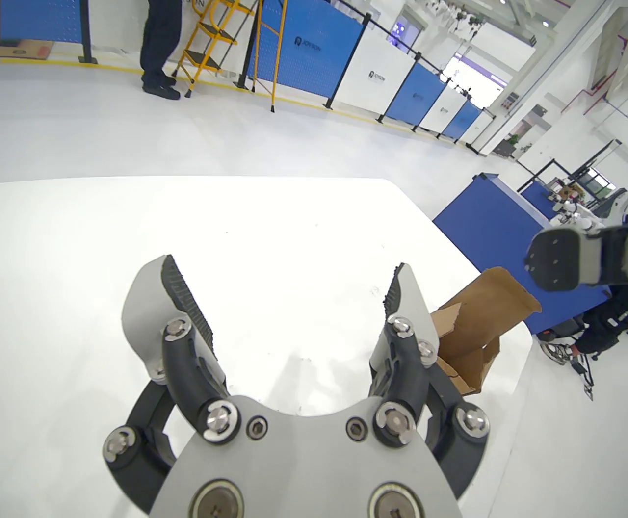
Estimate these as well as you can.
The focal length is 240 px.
(1) Figure out whether the point at (194, 61) or the carton at (482, 318) is nearer the camera.
Solution: The carton at (482, 318) is in front.
(2) Who's closer to the camera, the point at (477, 60) or the point at (143, 124)?
Solution: The point at (143, 124), it seems.
(3) What's the z-distance of the point at (135, 19) from the camera?
Solution: It's about 68.2 inches away.
(4) Report the depth value at the point at (202, 181).
Solution: Roughly 15.8 inches from the viewpoint.
(5) How far does the point at (312, 404) lie from the point of view of this shot?
Solution: 10.2 inches.
(6) Tell me the distance between the point at (135, 19) and the carton at (482, 318).
Solution: It's about 120.3 inches.
(7) Let me check the distance from the point at (143, 124) to the point at (477, 60).
Solution: About 283.7 inches.
